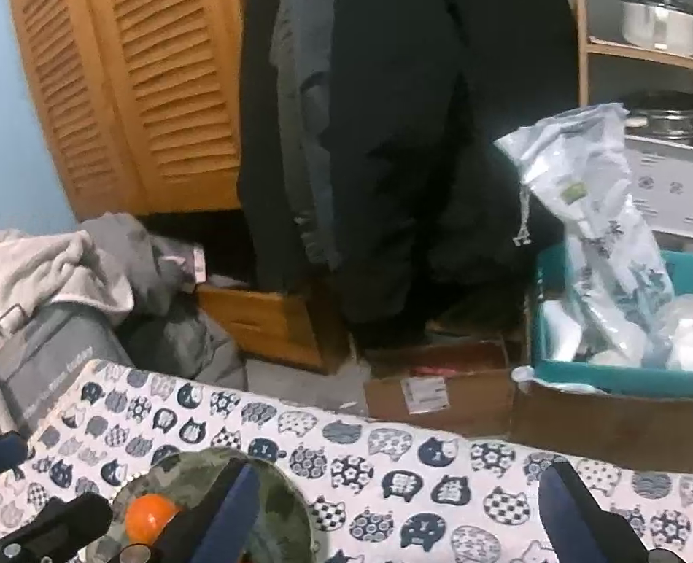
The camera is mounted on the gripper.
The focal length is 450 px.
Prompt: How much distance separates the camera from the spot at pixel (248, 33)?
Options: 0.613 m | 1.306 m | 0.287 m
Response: 0.613 m

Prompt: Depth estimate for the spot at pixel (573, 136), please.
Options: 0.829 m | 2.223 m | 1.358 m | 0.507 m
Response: 0.507 m

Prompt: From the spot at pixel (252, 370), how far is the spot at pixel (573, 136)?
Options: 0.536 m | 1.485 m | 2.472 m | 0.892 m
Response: 0.892 m

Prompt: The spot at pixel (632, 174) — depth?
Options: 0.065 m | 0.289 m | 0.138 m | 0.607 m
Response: 0.607 m

